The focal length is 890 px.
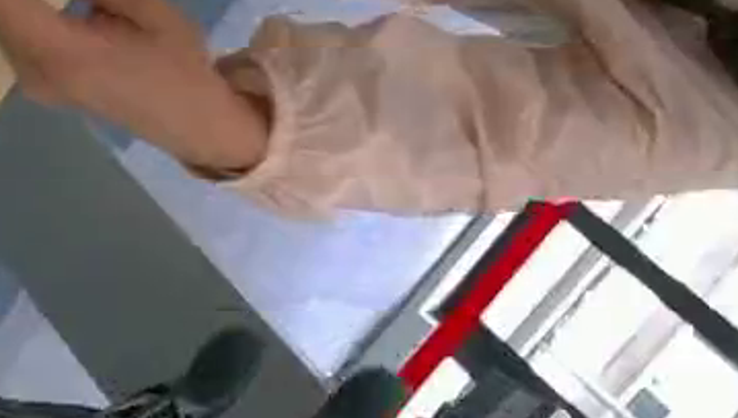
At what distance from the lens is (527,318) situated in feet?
11.95

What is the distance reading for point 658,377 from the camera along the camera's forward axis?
3.30 metres

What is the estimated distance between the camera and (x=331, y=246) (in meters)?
2.57

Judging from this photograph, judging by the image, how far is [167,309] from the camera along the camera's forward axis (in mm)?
1035

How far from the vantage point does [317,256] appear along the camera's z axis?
8.330ft

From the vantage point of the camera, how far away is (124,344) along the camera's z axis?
3.387 ft

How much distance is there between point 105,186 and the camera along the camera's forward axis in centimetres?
113.1
